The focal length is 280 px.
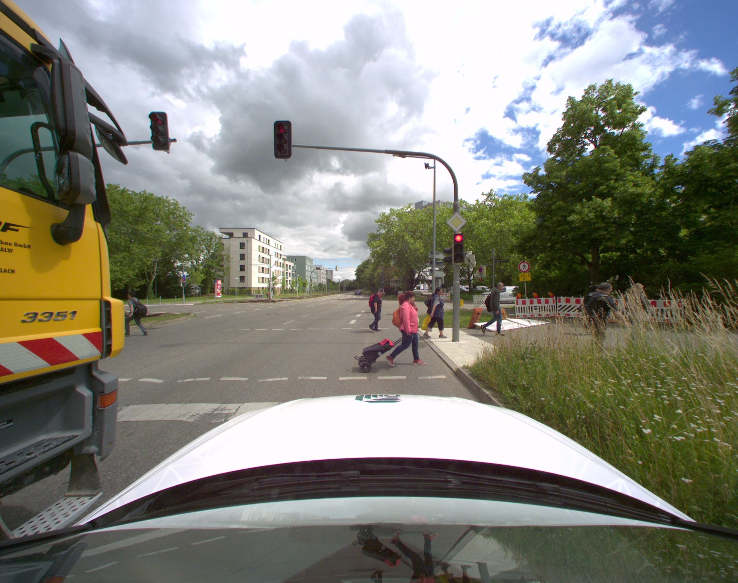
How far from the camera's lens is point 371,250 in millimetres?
45396

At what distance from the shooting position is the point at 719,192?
12.5 metres

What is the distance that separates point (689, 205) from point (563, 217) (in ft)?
13.8

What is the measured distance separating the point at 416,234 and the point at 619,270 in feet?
108

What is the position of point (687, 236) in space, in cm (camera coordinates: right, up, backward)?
(1339, 224, -1180)

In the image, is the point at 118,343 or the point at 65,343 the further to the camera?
the point at 118,343

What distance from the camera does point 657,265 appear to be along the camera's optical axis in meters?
14.5

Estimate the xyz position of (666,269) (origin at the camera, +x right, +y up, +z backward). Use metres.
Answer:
(14.00, 0.95, -13.22)

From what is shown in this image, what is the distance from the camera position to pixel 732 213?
10062mm

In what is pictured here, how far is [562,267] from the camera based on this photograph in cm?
1912

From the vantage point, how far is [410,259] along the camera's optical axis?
46055 mm

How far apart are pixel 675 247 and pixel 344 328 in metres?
15.0

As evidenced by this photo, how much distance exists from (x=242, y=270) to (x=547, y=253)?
70004 mm

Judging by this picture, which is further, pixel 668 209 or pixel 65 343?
pixel 668 209

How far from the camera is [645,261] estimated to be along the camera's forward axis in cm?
1571

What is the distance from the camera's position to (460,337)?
846 centimetres

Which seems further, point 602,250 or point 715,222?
point 602,250

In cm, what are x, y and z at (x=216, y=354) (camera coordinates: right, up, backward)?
(-388, -157, -682)

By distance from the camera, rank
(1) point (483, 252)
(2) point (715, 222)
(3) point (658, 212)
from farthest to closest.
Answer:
1. (1) point (483, 252)
2. (3) point (658, 212)
3. (2) point (715, 222)

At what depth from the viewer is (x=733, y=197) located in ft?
35.6

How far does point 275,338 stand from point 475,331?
22.6ft

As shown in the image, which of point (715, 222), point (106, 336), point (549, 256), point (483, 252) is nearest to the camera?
point (106, 336)

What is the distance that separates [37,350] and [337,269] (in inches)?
2061
